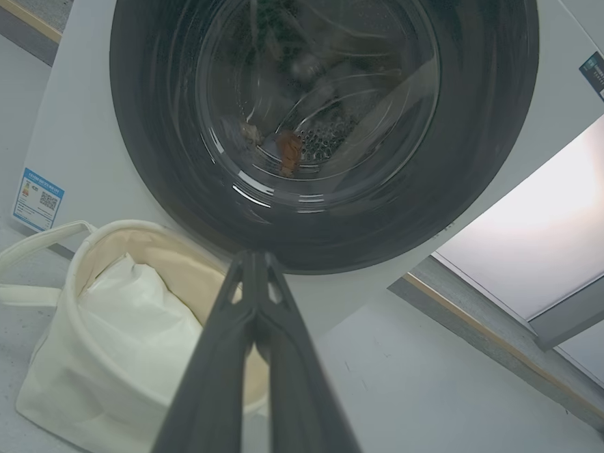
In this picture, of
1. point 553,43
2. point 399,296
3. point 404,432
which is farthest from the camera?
point 399,296

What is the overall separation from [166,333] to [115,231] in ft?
0.586

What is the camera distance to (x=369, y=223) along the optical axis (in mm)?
490

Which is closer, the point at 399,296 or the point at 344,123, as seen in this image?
the point at 344,123

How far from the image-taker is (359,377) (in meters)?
0.891

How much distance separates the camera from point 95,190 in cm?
49.4

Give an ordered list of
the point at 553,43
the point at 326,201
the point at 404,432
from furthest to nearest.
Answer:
1. the point at 404,432
2. the point at 326,201
3. the point at 553,43

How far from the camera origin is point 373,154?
0.489 meters

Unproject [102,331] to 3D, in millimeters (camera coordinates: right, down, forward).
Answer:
(-278, 147, 439)

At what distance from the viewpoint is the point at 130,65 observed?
0.366 m

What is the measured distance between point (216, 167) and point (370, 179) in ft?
0.733

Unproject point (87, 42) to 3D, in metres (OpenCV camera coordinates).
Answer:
(-0.263, -0.228, 0.379)

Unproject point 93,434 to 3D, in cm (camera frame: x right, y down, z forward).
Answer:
(-24.2, 24.3, 36.2)

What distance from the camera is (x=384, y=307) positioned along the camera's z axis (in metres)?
1.216

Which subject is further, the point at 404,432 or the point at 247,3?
the point at 404,432

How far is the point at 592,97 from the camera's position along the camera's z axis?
0.406 meters

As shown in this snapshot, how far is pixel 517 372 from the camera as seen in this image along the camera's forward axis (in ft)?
5.456

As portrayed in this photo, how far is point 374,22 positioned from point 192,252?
403 mm

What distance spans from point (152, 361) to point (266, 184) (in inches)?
12.31

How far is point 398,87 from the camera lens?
434 millimetres

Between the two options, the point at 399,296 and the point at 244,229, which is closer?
the point at 244,229

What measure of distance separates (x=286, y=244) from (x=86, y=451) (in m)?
0.383

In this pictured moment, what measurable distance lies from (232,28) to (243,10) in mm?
23
